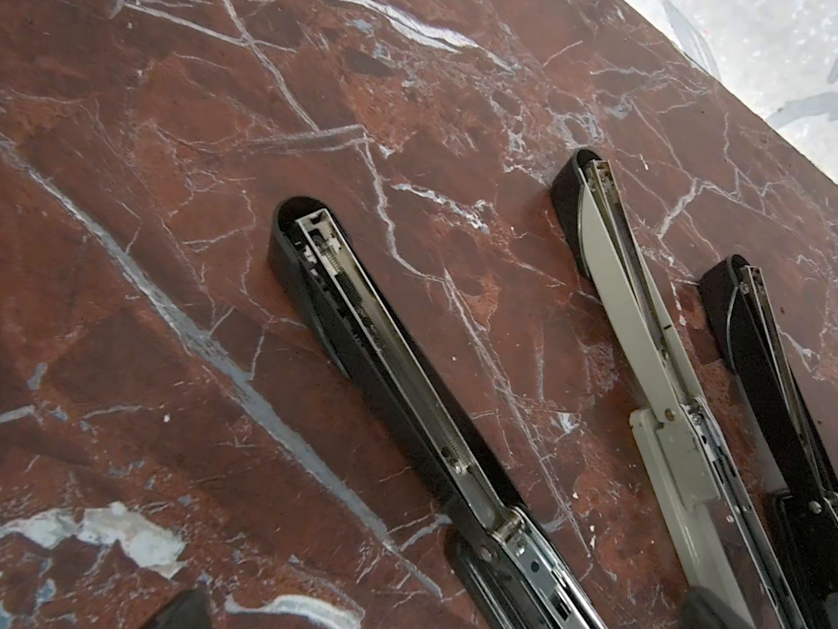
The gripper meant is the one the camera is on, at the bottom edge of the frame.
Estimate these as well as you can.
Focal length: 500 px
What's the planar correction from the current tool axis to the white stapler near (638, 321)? Go 4.1 in right and 0.9 in down.
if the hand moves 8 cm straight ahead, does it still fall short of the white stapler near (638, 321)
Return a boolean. True
